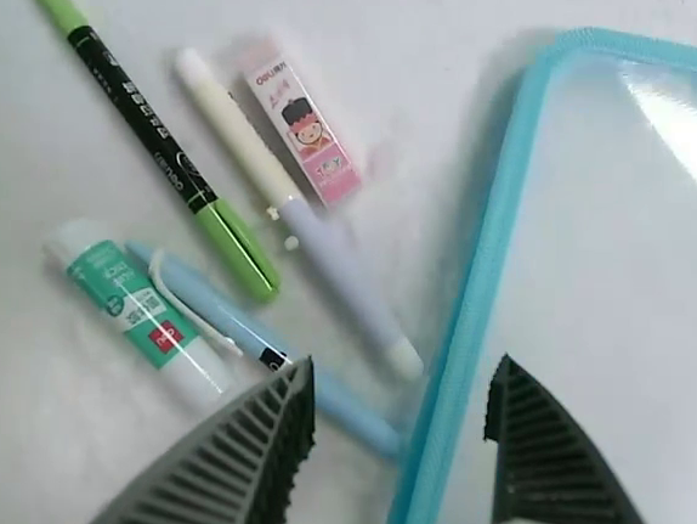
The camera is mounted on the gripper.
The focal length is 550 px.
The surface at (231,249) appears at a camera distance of 17 centimetres.
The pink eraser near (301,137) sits 17 centimetres from the camera.
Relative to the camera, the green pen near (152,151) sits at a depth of 17 centimetres.
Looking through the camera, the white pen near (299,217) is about 17 centimetres away.
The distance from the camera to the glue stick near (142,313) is 18 centimetres.
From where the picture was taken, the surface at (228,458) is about 9 centimetres away.
